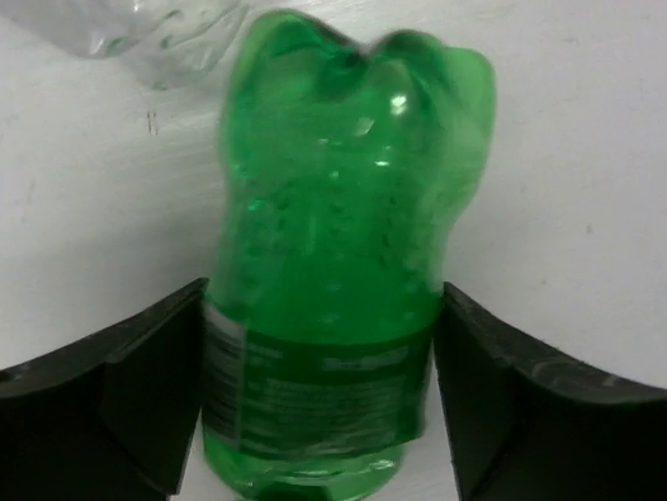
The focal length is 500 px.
Give an estimate of the distance between the spot at (504,84) and the spot at (638,150). In mm, please. Roughly is fine. Answer in a sentence.
Answer: Going straight from the spot at (504,84) to the spot at (638,150) covers 53 millimetres.
What's the distance to the spot at (157,362) from the camera position? In mm, please. Roughly is fine. Answer in a sentence.
Answer: The camera sees the spot at (157,362) at a depth of 103 millimetres.
camera to the spot at (578,391) distance pls
In mm, please. Roughly is fine. Answer in a sentence.
Answer: In camera coordinates, the spot at (578,391) has a depth of 68 millimetres.
how far away is the spot at (6,312) from the camera in this shot
In mm, please. Roughly is fine. Answer in a sentence.
Answer: The depth of the spot at (6,312) is 151 millimetres.
The spot at (504,84) — depth? In mm, please. Roughly is fine. Answer in a sentence.
Answer: The spot at (504,84) is at a depth of 145 millimetres.
Tell me: the spot at (372,372) or the spot at (638,150), which is nearer the camera? Answer in a sentence.
Answer: Between the spot at (372,372) and the spot at (638,150), the one that comes first in depth is the spot at (372,372).
Please report the distance between the lens and the spot at (247,264). In mm, please. Roughly is fine. Answer in a sentence.
Answer: Along the camera's viewing axis, the spot at (247,264) is 108 millimetres out.
How far do you reckon the spot at (372,372) is from the spot at (247,264)? In mm, please. Roughly is fine. Answer in a sentence.
Answer: Measured point to point, the spot at (372,372) and the spot at (247,264) are 36 millimetres apart.
